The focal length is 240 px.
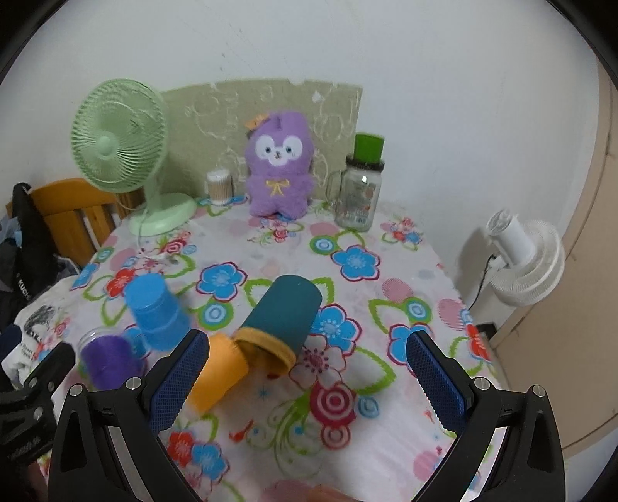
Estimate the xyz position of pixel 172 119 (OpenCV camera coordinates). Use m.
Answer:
(-0.306, -0.330, 0.406)

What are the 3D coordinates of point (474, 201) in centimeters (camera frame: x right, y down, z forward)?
(49.6, -18.6, 56.3)

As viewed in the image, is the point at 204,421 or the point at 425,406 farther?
the point at 425,406

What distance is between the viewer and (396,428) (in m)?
0.190

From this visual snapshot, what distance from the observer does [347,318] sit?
11.78 inches

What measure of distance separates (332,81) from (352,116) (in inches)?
3.59

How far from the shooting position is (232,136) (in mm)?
454

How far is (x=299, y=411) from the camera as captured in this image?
20.5 cm

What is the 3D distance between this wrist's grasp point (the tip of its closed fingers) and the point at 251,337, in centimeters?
10.0

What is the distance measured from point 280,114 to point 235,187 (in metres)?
0.205

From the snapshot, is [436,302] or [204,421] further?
[436,302]

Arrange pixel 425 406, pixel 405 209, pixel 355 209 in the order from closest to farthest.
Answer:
pixel 425 406 < pixel 355 209 < pixel 405 209

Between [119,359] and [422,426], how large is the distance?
0.320m

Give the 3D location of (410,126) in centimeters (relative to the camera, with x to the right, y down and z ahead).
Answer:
(23.8, -31.7, 44.3)

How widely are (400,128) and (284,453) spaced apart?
60.8 centimetres

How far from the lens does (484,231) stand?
2.064ft

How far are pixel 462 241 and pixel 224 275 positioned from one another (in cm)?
70.6

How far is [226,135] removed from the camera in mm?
451

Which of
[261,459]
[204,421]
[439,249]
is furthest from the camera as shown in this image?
[439,249]

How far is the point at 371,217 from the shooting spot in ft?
1.419

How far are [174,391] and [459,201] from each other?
28.74 inches

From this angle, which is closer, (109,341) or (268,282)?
(109,341)

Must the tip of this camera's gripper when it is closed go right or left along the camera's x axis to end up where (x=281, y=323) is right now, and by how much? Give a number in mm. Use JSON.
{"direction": "left", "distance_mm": 26}

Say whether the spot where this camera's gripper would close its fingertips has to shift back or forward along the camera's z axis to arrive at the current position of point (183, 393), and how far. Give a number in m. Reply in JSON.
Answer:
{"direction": "back", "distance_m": 0.051}

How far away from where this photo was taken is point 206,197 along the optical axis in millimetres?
535

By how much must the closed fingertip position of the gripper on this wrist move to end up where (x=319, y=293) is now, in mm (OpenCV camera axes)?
(14, -2, 149)

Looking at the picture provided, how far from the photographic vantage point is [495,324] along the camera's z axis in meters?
1.002
